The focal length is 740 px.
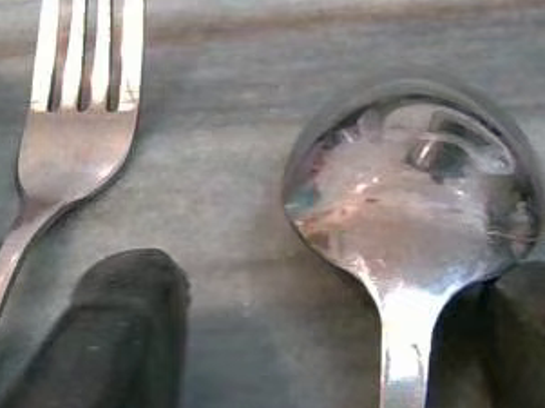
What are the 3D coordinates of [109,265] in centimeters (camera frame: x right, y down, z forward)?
(-2.2, 0.8, 10.0)

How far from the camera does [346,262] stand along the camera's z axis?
0.346 feet

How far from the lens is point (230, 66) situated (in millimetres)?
157

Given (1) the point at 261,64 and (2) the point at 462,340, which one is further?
(1) the point at 261,64

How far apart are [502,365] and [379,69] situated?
0.244 feet

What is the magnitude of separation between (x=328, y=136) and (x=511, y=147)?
3.0 centimetres

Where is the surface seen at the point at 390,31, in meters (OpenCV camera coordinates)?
(0.025, -0.037, 0.161)

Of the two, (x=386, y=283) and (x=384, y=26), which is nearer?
(x=386, y=283)

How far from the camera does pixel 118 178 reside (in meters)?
0.136

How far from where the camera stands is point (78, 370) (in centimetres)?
7.3

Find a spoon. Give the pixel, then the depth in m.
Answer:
(408, 214), 0.110 m

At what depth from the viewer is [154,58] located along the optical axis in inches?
6.34

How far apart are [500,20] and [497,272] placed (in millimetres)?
75

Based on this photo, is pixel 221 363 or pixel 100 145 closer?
pixel 221 363

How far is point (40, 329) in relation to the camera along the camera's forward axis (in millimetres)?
113

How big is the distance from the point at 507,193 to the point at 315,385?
42 millimetres

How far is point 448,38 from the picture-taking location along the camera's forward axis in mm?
156

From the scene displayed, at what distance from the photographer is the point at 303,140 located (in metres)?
0.130
